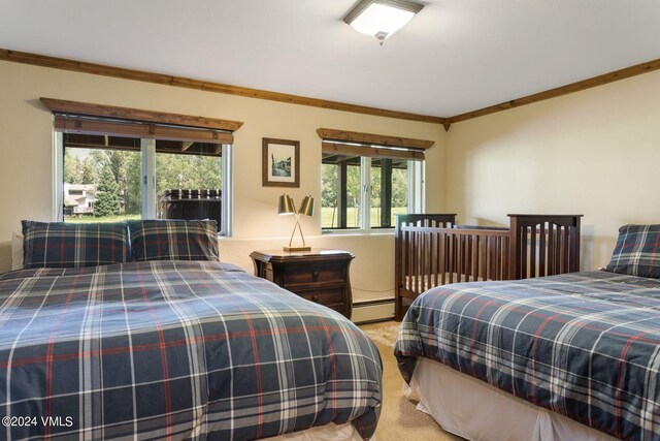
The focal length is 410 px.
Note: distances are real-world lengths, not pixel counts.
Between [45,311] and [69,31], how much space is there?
1.84m

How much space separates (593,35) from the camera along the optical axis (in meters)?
2.41

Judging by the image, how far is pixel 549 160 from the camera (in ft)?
11.6

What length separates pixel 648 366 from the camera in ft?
3.98

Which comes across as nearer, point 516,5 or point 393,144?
point 516,5

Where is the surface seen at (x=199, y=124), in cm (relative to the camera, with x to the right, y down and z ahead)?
(-104, -76, 326)

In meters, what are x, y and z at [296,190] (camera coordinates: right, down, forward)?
(-0.30, -0.27, 3.72)

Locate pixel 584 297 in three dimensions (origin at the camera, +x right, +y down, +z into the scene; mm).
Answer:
(1146, 349, 1849)

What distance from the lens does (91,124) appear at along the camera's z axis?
9.63 feet

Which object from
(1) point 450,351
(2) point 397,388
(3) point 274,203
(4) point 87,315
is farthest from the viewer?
(3) point 274,203

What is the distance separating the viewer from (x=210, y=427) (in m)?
1.11

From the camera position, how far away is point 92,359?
101cm

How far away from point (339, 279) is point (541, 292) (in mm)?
1632

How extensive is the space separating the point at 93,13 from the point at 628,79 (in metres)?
3.52

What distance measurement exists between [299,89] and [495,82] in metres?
1.59

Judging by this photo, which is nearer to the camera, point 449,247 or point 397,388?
point 397,388

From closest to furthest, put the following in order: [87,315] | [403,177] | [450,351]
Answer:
[87,315] < [450,351] < [403,177]

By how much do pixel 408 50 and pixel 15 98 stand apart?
262 centimetres

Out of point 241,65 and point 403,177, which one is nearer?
point 241,65

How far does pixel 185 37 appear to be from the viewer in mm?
2467

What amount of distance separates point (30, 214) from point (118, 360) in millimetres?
2339

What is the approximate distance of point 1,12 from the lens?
2160 millimetres

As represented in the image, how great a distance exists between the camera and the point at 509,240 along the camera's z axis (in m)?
2.87
